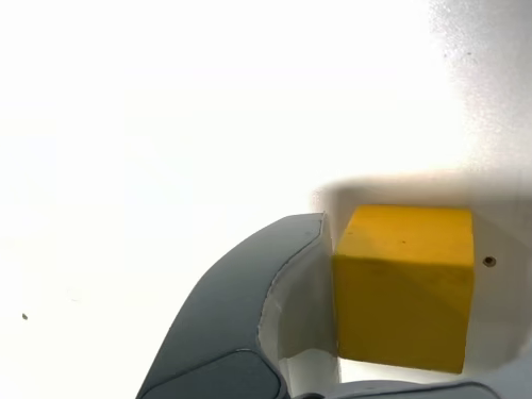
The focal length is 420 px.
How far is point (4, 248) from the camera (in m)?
0.222
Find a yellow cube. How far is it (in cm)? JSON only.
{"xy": [403, 260], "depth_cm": 11.4}
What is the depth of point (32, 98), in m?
0.170
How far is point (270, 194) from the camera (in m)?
0.162
